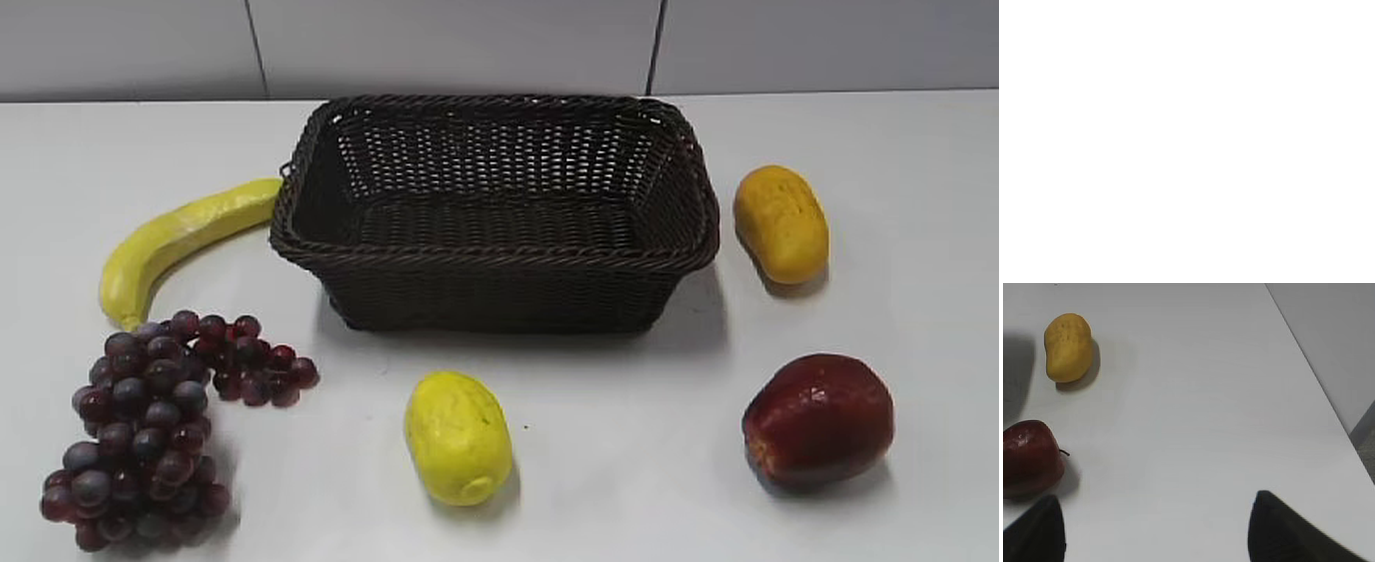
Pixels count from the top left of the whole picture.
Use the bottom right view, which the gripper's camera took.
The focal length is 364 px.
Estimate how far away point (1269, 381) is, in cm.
48.7
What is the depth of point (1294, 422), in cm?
44.4
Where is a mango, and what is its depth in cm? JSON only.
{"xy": [1068, 348], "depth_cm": 44.7}
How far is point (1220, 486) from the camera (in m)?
0.386
